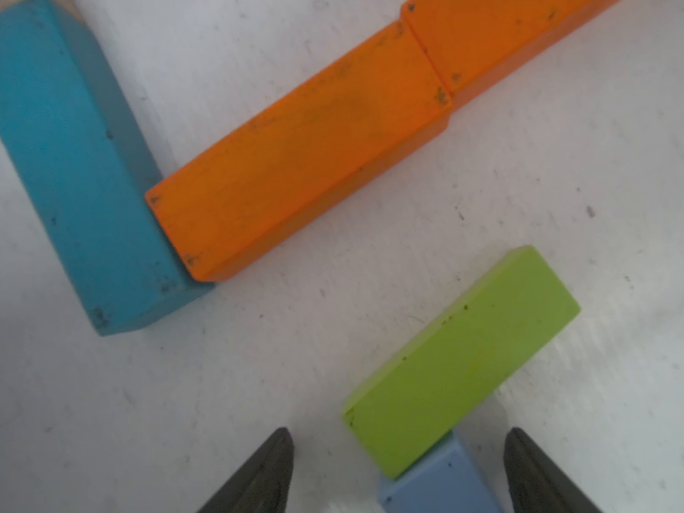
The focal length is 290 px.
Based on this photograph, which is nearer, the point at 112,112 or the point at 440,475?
the point at 440,475

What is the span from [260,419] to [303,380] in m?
0.018

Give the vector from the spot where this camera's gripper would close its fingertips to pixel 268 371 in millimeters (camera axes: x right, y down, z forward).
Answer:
(-37, -21, 3)

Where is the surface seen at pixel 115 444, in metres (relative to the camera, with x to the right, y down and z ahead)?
(-0.071, 0.057, 0.100)

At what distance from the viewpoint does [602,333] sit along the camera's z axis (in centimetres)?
7.9

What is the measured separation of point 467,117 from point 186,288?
9.8 cm

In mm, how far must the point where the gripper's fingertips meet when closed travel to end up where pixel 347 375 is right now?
23

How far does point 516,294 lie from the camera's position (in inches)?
3.02

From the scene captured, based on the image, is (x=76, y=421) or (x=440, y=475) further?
(x=76, y=421)

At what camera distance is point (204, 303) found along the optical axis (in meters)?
0.098

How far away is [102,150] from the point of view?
9.2 centimetres

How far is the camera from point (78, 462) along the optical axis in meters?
0.102

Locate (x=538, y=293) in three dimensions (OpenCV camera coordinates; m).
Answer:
(0.057, 0.010, 0.076)

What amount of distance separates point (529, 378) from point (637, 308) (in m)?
0.040

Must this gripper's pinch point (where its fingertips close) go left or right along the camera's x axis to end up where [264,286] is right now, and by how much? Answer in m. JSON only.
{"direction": "left", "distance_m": 0.038}

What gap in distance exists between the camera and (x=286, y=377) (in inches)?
3.66

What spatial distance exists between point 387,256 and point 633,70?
9.6cm

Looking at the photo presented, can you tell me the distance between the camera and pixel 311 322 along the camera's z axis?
9.3 centimetres

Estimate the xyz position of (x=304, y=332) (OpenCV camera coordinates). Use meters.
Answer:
(-0.011, 0.023, 0.093)

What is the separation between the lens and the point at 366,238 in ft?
0.304

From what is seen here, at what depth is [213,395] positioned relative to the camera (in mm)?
96

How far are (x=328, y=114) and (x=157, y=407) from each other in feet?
0.330

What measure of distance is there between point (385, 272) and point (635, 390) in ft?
0.285
